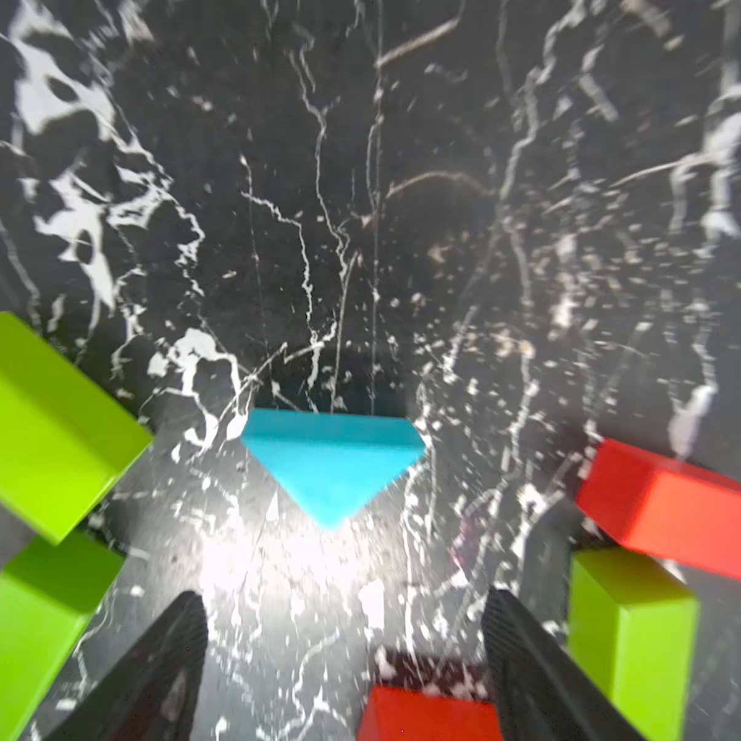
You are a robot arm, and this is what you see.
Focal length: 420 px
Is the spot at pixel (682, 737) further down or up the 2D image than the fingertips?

In the 2D image, the spot at pixel (682, 737) appears further down.

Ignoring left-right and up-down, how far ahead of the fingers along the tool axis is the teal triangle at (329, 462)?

Estimated 0.034 m.

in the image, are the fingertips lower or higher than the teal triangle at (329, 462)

The fingertips are lower in the image.

